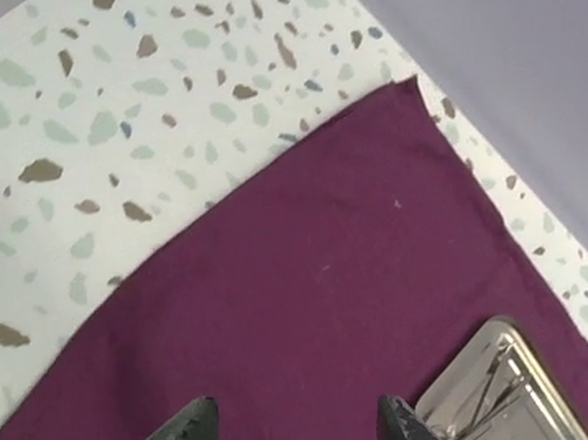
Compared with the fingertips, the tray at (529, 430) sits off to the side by 17.4 centimetres right.
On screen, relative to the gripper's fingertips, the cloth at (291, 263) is higher.
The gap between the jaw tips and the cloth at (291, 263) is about 30.7 centimetres.
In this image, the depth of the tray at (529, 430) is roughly 53.7 centimetres.
